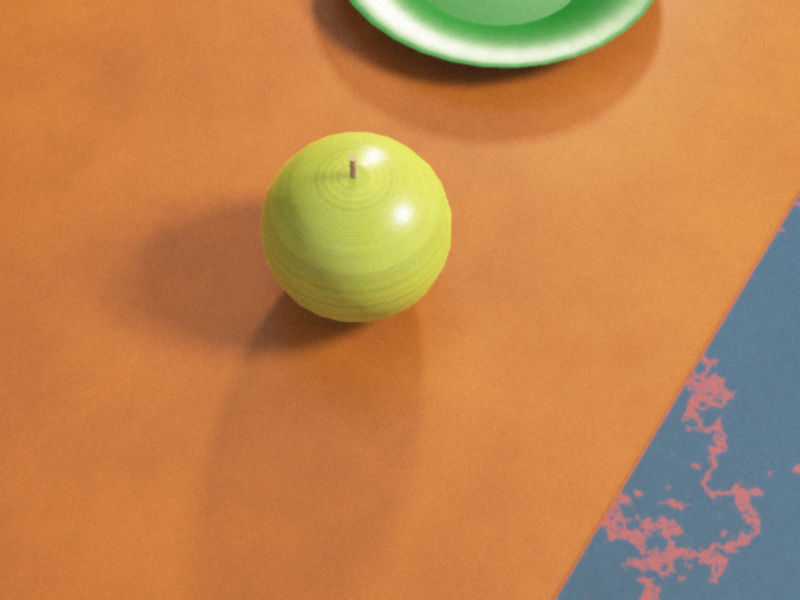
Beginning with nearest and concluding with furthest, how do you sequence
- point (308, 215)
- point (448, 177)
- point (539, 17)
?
point (308, 215)
point (448, 177)
point (539, 17)

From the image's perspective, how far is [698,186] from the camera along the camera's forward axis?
498 mm

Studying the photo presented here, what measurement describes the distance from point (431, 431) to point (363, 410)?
0.026 meters

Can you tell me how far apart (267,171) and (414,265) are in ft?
0.343

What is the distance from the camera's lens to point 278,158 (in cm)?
50.5

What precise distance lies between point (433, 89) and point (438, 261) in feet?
0.381

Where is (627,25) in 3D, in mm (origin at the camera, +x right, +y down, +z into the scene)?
(97, -117, 522)

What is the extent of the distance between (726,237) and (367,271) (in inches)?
6.15

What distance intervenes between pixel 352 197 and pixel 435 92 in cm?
12.2

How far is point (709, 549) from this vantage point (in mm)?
1156

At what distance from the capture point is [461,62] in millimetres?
512

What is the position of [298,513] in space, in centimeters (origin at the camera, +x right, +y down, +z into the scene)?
(-3.5, 7.4, 42.7)

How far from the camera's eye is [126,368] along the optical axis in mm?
455

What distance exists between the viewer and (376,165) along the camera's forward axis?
1.393 ft

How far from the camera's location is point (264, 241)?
1.437 feet

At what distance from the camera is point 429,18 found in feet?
1.741

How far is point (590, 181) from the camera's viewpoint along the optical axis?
49.9 cm

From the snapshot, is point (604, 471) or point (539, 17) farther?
point (539, 17)

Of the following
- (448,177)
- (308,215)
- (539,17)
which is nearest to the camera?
(308,215)

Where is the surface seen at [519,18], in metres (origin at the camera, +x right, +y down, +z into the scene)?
(0.053, -0.124, 0.539)

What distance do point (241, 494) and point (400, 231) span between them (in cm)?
10.8

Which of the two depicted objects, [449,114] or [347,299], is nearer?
[347,299]
